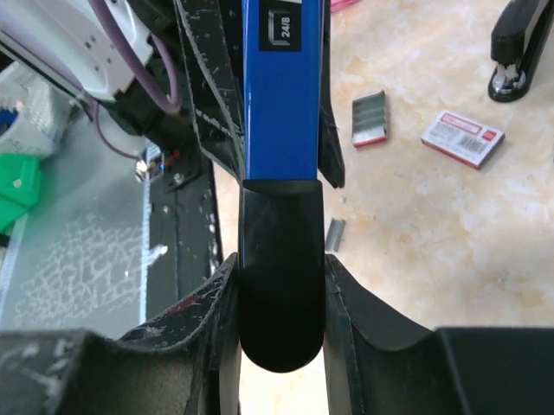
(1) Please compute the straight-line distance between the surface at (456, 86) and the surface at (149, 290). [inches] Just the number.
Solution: 17.6
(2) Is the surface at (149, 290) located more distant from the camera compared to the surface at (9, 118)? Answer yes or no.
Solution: No
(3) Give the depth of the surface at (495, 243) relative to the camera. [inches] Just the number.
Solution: 12.0
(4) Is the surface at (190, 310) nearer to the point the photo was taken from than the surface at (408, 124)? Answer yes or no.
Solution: Yes
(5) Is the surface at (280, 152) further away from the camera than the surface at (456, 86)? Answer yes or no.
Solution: No
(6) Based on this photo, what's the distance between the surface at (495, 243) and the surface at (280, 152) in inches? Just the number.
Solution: 10.6
